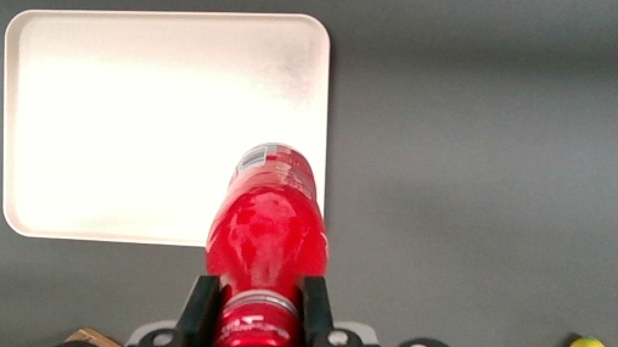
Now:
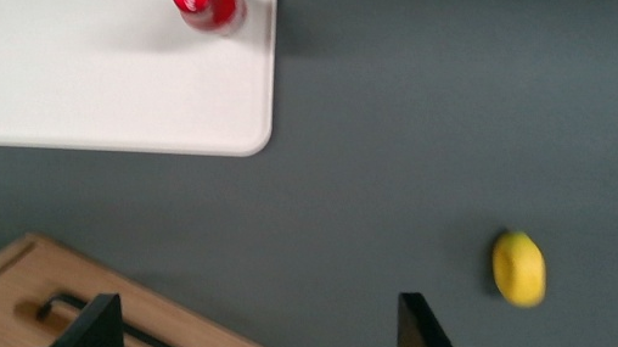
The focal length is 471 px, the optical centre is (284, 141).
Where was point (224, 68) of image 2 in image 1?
hidden
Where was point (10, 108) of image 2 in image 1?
[73, 204]
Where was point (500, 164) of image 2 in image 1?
[564, 262]
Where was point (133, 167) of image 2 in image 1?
[186, 262]
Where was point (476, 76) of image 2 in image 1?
[531, 171]
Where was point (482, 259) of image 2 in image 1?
out of view
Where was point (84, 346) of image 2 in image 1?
on the gripper
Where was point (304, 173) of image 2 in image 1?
[357, 270]
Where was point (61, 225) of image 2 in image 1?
[114, 320]
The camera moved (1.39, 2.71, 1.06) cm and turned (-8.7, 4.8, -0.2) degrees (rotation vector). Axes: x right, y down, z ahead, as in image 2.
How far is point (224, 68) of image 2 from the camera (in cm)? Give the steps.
In image 1: hidden, so can't triangulate
Depth by eye ≈ 52.2 cm
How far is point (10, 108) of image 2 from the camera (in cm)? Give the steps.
In image 1: (73, 204)
Lens distortion: small
Corrected for the turn = (73, 204) rotated by (8.7, -4.8, 0.2) degrees = (26, 132)
Shift in y = 132 − 108 = 24 px
Pixels from centre = 132 − 141 = -9 px
Depth = (focal length × move down − pixels from centre × move ahead) ÷ shift = (471 × 2.71 − (-9) × 1.06) ÷ 24 = (1276.41 − (-9.54)) ÷ 24 = 1285.95 ÷ 24 = 53.6 cm
